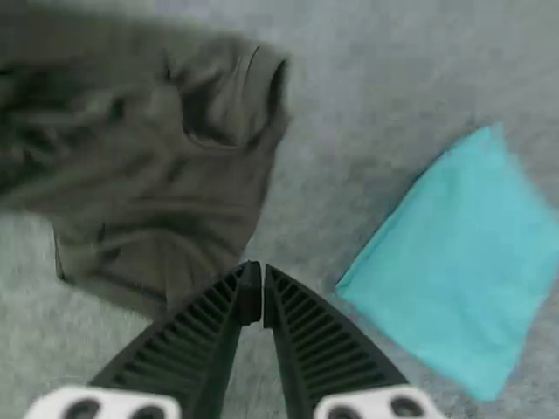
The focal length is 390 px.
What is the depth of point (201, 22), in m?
0.301
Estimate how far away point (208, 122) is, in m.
0.294
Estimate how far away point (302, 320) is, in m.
0.104
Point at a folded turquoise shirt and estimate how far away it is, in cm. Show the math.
Pixel: (454, 271)
Opposite edges: (402, 198), (540, 305)
Apparent size = sqrt((540 - 402)**2 + (305 - 198)**2) = 175 px
Physical size ~ 15.3 cm
Distance = focal length * physical size / apparent size = 390 * 15.3 / 175 = 34.1 cm
